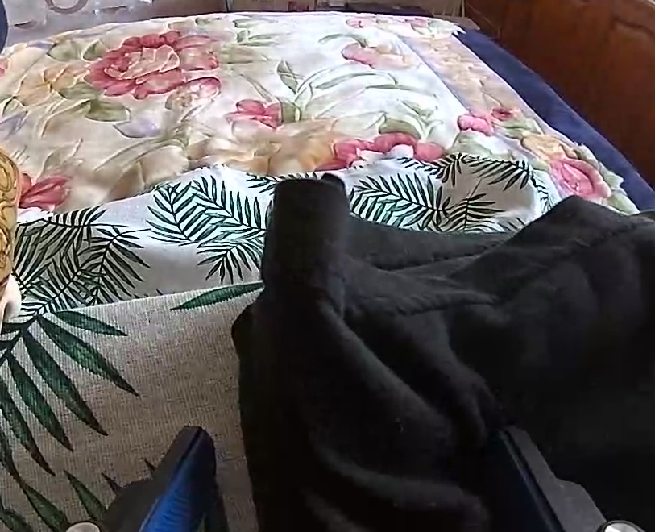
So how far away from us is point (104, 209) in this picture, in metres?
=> About 0.458 m.
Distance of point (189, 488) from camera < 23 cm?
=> yes
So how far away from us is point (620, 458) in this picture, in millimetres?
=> The camera is 110 mm from point (620, 458).
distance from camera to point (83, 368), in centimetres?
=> 12.9 cm from the camera.
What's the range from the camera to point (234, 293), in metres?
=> 0.153 m from the camera.
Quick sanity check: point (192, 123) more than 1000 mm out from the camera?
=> no
